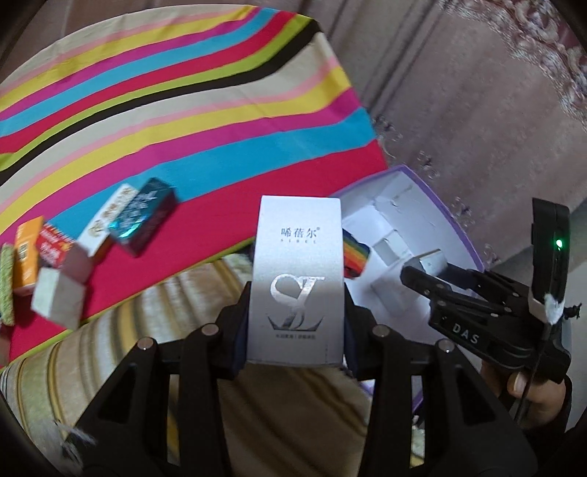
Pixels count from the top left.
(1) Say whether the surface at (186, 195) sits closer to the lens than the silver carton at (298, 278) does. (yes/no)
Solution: no
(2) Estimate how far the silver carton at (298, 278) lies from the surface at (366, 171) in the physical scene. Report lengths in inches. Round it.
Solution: 11 in
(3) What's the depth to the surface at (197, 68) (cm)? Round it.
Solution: 35 cm
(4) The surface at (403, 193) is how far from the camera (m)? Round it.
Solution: 0.37 m
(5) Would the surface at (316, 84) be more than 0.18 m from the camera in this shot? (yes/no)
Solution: yes
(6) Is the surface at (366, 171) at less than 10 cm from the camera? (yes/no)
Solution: no
